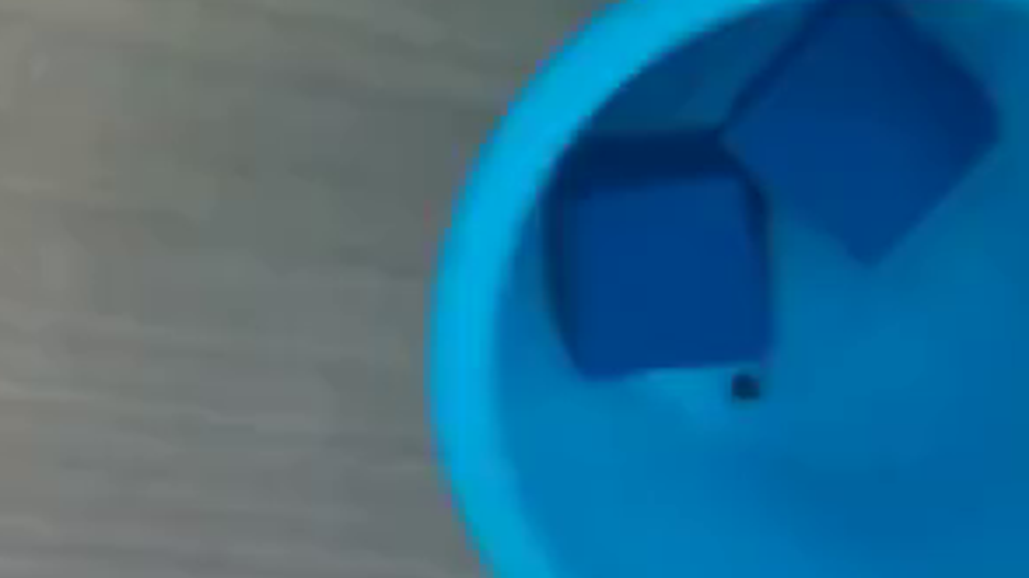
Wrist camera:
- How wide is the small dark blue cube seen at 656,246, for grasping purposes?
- 2.9 cm.
